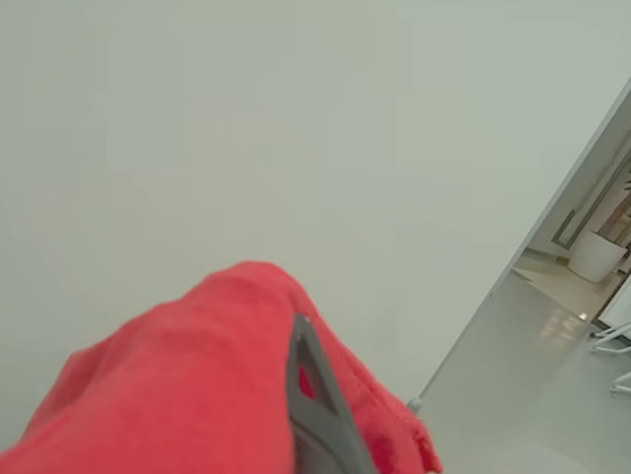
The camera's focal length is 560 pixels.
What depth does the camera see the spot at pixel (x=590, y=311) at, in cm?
394.2 centimetres

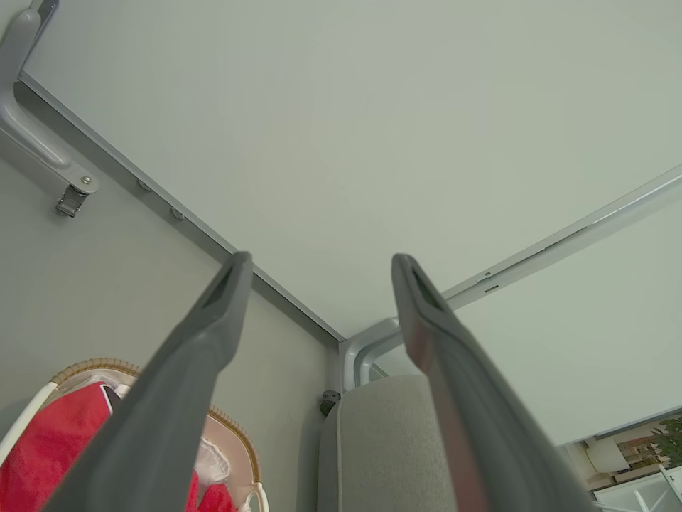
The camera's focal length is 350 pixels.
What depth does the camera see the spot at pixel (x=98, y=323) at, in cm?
55.2 centimetres

